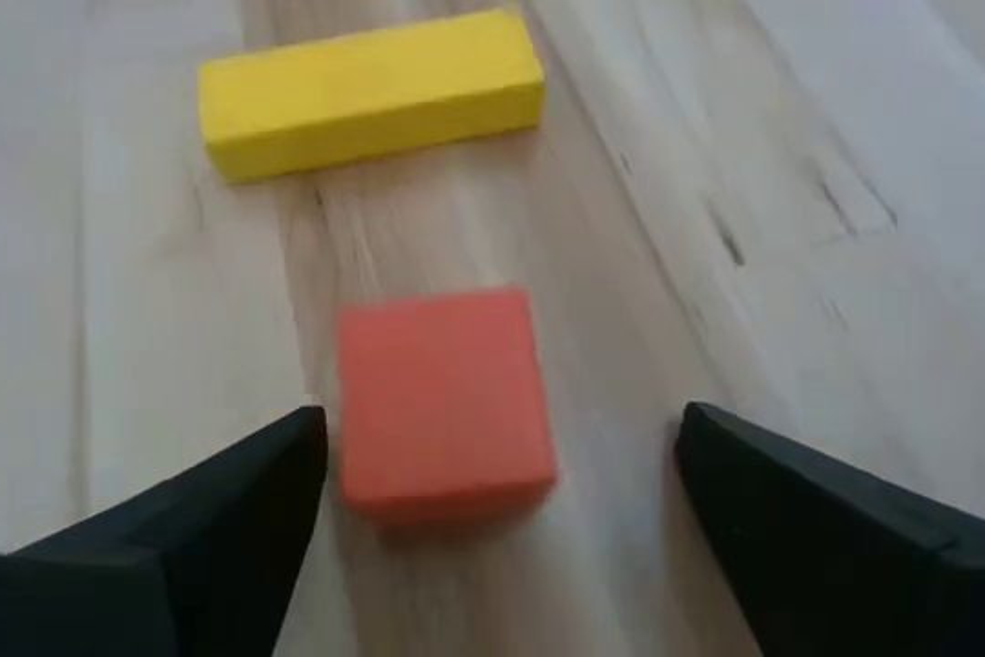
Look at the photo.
If you pull the yellow block seen at 321,103 toward the centre of the photo, on which side of it are you, right or left?
right
If the only one of the yellow block seen at 321,103 and the orange block seen at 447,449 left unmoved is the one nearest the lens, is the orange block seen at 447,449 left unmoved?
yes
